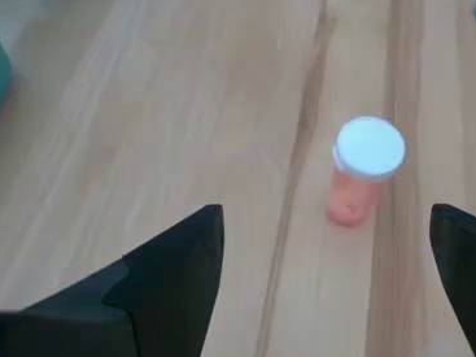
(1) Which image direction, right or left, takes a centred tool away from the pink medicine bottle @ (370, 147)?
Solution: left
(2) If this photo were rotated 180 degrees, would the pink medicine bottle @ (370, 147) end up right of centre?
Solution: no
